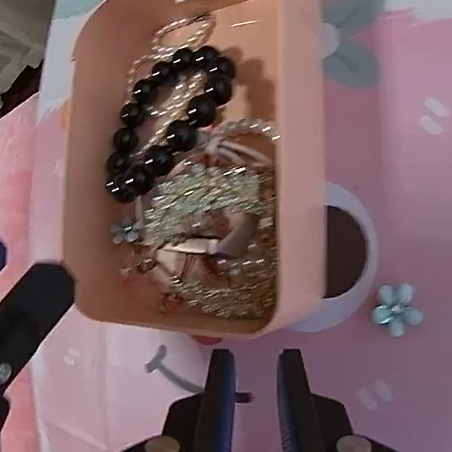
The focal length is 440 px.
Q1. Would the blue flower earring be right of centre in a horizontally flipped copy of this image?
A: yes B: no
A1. B

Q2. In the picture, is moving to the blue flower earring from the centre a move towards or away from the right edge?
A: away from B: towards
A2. B

